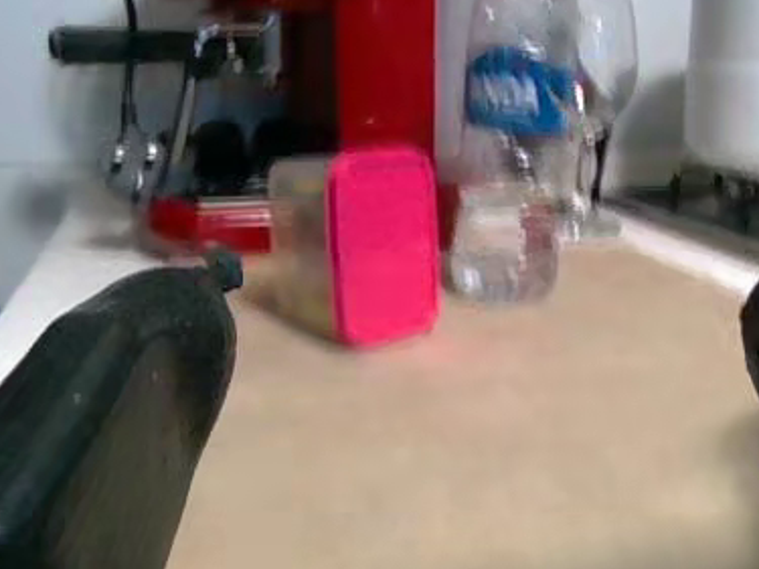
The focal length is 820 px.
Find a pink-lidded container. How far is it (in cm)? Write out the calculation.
Location: (355, 219)
Edge pixels: (350, 152), (359, 344)
Size in the image = √((359 − 350)² + (344 − 152)²) = 192 px
Physical size ≈ 8.4 cm
Depth = focal length × physical size / size in the image = 820 × 8.4 / 192 = 35.9 cm
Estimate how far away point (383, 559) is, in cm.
22.3
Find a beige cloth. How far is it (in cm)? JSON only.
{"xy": [535, 505], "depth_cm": 25.0}
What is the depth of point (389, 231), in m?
0.357
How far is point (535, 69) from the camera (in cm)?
42.0
